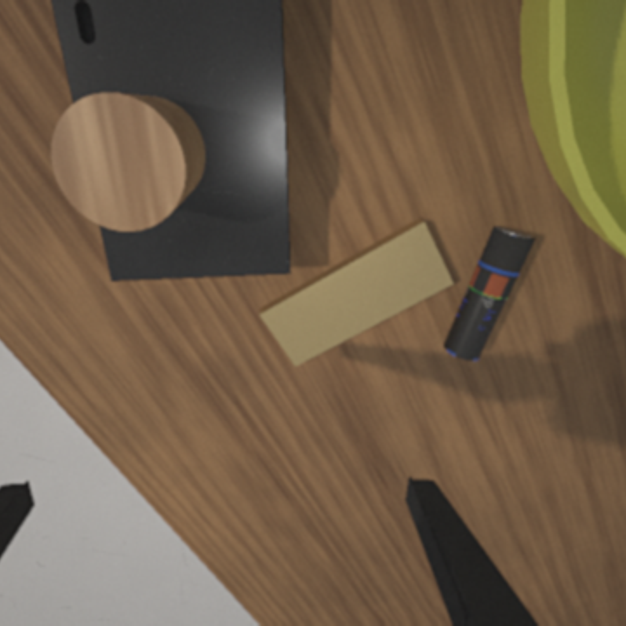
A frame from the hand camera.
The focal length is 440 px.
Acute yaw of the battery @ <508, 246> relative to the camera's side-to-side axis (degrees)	76°
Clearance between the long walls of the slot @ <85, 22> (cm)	0.5 cm
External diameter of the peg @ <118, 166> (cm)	3.1 cm
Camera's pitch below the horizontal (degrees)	64°
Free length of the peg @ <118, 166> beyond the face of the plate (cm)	3.3 cm
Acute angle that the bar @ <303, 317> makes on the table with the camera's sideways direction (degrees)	30°
